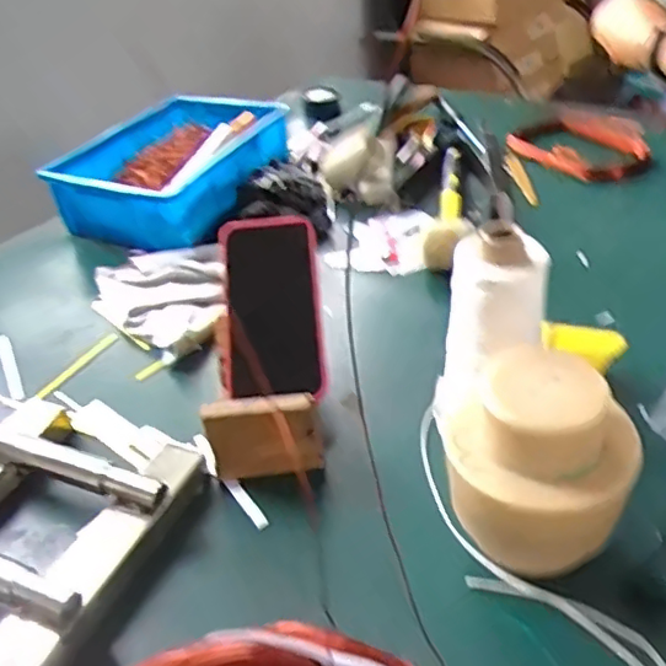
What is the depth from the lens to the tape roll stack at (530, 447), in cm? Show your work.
Opposite edges: (539, 346), (539, 578)
Real span across the view ≈ 14.2 cm
Apparent span = 578 - 346 = 232 px
Focal length ≈ 700 px
Distance = focal length × real span / apparent span = 700 × 14.2 / 232 = 42.8 cm
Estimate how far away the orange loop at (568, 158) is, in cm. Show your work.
Opposite edges: (506, 147), (649, 147)
Real span across the view ≈ 19.1 cm
Apparent span = 649 - 506 = 143 px
Distance = focal length × real span / apparent span = 700 × 19.1 / 143 = 93.5 cm
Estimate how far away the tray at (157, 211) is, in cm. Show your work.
Opposite edges: (63, 223), (288, 108)
Real span across the view ≈ 32.3 cm
Apparent span = √((288 - 63)² + (223 - 108)²) = 253 px
Distance = focal length × real span / apparent span = 700 × 32.3 / 253 = 89.4 cm
